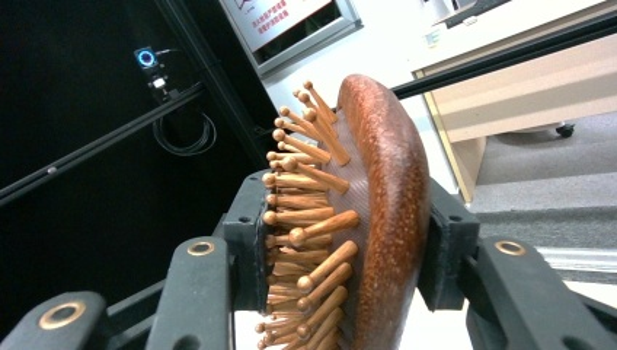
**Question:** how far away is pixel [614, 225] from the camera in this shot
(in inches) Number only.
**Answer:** 40.6

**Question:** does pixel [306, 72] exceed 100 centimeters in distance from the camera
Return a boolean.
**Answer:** true

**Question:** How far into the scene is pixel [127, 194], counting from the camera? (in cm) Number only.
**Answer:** 121.8

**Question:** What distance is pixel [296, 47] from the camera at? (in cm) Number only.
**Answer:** 139.8

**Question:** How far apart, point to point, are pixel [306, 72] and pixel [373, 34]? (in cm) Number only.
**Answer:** 36.8

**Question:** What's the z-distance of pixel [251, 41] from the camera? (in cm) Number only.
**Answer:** 150.3

